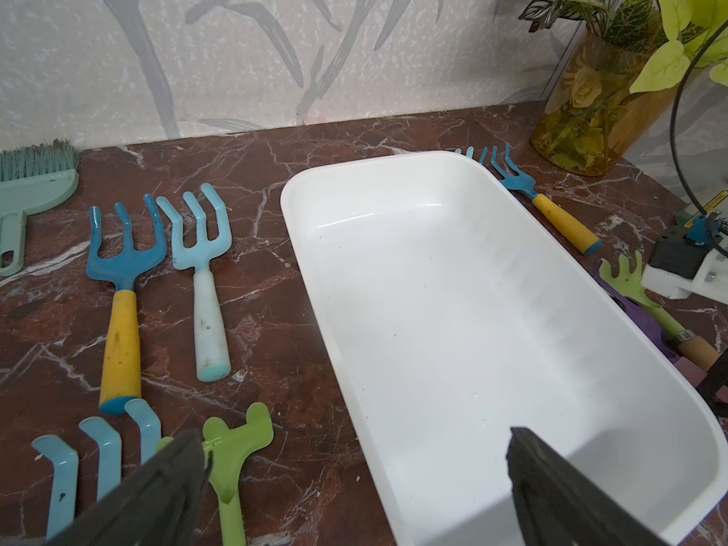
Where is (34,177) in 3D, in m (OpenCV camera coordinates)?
(-0.383, -0.104, 0.341)

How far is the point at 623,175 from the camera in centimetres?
55.6

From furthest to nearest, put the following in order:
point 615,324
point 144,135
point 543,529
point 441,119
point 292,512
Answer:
point 441,119 → point 144,135 → point 615,324 → point 292,512 → point 543,529

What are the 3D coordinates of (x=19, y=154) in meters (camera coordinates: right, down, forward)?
(-0.419, -0.135, 0.356)

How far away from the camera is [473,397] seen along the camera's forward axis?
0.914 feet

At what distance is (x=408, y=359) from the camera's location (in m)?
0.289

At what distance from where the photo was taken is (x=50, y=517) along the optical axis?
7.44 inches

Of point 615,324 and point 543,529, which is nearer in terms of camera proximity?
point 543,529

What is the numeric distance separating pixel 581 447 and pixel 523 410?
52 millimetres

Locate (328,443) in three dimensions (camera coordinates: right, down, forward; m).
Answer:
(-0.029, 0.126, 0.242)

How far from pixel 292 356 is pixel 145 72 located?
0.414 meters

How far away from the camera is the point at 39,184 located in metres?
0.340

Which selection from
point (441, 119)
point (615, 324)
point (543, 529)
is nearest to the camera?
point (543, 529)

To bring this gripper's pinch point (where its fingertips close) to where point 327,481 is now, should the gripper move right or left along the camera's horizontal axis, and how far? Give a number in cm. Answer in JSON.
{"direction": "left", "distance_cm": 2.5}

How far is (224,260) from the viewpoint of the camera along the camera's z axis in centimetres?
32.7

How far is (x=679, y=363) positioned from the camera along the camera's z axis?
33.9 cm

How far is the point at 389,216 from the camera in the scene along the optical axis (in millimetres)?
390

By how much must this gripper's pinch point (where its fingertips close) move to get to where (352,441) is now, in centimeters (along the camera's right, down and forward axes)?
(-0.6, 7.6, 15.0)

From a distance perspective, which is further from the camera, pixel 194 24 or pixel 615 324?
pixel 194 24

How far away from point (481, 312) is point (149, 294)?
0.337m

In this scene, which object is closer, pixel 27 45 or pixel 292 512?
pixel 292 512

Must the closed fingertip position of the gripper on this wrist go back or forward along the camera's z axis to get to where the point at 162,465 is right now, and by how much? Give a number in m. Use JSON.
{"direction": "back", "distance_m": 0.019}

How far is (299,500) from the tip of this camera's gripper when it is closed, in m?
0.166

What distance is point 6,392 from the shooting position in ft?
0.745

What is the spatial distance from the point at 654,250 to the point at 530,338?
0.124 meters

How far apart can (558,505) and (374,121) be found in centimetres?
56.2

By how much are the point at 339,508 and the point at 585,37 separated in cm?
63.8
